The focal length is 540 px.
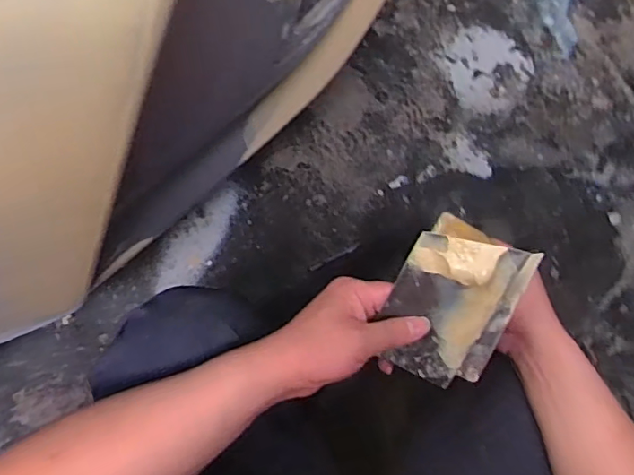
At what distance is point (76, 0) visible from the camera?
0.20 metres

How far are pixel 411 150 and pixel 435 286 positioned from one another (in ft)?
1.53

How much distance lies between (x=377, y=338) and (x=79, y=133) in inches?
9.33

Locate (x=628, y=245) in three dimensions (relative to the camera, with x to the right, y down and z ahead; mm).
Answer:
(479, 12, 825)

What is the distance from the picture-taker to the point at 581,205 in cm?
83.0

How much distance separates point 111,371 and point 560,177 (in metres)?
0.70

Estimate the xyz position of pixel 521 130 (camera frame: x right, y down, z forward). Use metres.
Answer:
(0.319, -0.167, 0.837)

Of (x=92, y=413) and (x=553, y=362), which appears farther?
(x=553, y=362)

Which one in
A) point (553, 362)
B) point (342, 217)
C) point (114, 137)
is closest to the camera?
point (114, 137)

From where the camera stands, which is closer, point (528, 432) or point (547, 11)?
point (528, 432)

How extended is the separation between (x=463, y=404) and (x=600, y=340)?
0.39 metres

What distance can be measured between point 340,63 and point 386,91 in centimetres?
24.6

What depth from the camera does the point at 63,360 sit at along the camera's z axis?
2.502ft

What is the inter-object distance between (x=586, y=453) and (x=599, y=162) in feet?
1.75

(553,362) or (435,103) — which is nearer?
(553,362)

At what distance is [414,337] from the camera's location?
1.312ft

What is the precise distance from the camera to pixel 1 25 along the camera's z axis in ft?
0.61

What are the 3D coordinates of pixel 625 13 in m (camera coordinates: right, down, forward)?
(0.505, -0.367, 0.877)

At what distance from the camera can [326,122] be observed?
82.4cm

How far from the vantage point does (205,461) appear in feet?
1.17

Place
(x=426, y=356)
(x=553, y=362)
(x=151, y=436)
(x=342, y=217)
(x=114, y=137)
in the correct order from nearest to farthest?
(x=114, y=137), (x=151, y=436), (x=426, y=356), (x=553, y=362), (x=342, y=217)

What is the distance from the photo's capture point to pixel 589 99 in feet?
2.80

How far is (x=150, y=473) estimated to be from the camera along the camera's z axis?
13.34 inches
